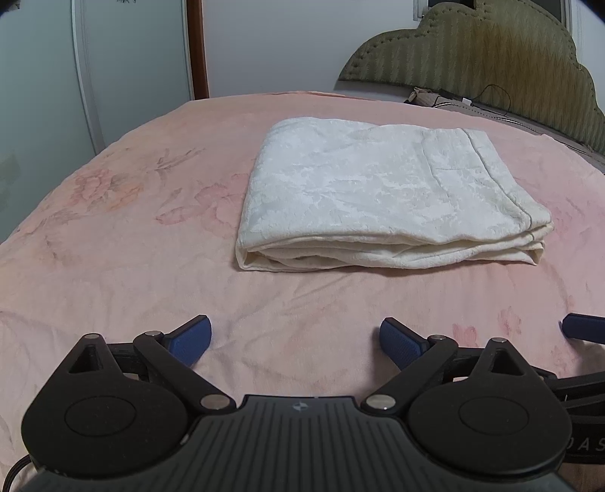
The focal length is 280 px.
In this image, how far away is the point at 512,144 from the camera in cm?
46.4

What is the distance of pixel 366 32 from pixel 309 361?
1.532 m

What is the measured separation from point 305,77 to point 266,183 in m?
1.383

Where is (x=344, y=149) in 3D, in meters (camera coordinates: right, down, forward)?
(0.045, -0.104, 0.265)

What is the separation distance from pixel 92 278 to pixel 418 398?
0.682 feet

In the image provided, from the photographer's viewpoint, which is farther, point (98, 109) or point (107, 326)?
point (98, 109)

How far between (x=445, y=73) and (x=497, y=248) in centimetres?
143.7

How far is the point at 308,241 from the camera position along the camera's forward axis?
171 millimetres

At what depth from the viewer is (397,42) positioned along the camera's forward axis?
3.430 feet

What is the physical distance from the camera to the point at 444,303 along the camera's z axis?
159 mm

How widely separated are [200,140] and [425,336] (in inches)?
15.29

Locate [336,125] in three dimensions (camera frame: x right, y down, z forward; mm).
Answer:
(44, -151, 304)

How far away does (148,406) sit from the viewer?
0.053m

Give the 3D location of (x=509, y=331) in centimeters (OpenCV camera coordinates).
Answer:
(13.5, 5.0, 13.8)

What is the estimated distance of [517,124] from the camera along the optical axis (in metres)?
1.003

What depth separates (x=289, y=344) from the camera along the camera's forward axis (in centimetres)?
14.4

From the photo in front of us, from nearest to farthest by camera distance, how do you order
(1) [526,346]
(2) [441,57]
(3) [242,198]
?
(1) [526,346] < (3) [242,198] < (2) [441,57]

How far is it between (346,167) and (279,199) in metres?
0.089

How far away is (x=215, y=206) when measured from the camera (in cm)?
24.0

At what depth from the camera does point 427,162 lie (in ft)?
0.809

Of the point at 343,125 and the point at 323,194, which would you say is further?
the point at 343,125

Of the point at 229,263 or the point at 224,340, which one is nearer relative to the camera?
the point at 224,340

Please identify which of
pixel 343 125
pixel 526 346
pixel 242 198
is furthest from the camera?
pixel 343 125
